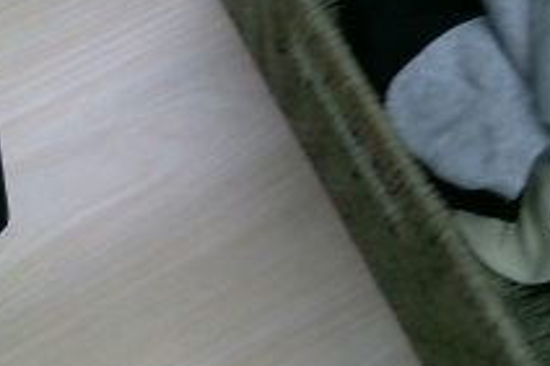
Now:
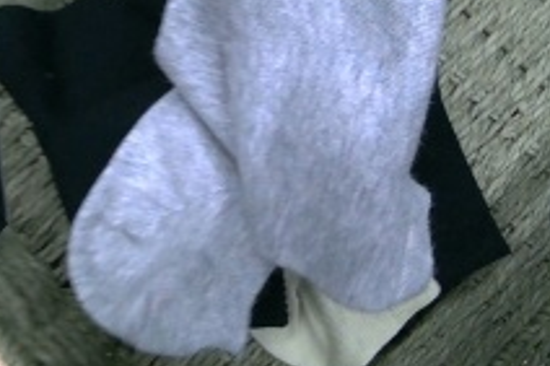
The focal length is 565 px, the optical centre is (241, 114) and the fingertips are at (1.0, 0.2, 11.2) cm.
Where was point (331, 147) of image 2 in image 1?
out of view
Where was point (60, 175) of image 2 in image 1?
[368, 57]
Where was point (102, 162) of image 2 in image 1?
[410, 54]
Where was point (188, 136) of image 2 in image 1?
[488, 46]
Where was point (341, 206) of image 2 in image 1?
out of view
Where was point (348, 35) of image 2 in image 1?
out of view
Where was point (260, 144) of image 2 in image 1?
out of view
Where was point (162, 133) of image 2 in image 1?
[464, 43]
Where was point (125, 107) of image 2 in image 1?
[436, 22]
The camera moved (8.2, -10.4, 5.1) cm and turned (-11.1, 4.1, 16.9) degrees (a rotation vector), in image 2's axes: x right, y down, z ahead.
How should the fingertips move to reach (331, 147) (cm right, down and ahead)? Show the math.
Match in image 1: out of view, so can't triangulate
Estimated depth ≈ 14.2 cm
Right of the camera = (x - centre x) × depth / focal length = (331 - 241) × 14.2 / 565 = 2.3 cm
Down from the camera = (y - centre y) × depth / focal length = (147 - 114) × 14.2 / 565 = 0.8 cm
Offset = (right, down, depth) - fingertips = (2.3, 0.8, 14.2) - (1.0, 0.2, 11.2) = (1.3, 0.6, 3.0) cm
If I closed now, would that point be between the fingertips? no
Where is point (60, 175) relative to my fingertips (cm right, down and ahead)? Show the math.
Match in image 1: (368, 57)
Lens distortion: small
Corrected for the turn = (368, 57) rotated by (11.1, -4.1, -16.9) degrees = (292, -85)
Parallax in y = -85 - 175 = -260 px
Pixels from centre = -85 - 114 = -199 px
Depth = (focal length × move down - pixels from centre × move ahead) / parallax = (565 × (-10.4) - (-199) × 5.1) / (-260) = (-5876 - (-1014.9)) / (-260) = -4861.1 / (-260) = 18.7 cm
Right of the camera = (x - centre x) × depth / focal length = (60 - 241) × 18.7 / 565 = -6.0 cm
Down from the camera = (y - centre y) × depth / focal length = (175 - 114) × 18.7 / 565 = 2.0 cm
Offset = (right, down, depth) - fingertips = (-6.0, 2.0, 18.7) - (1.0, 0.2, 11.2) = (-7.0, 1.8, 7.5) cm
If I closed now, would that point be between the fingertips? no
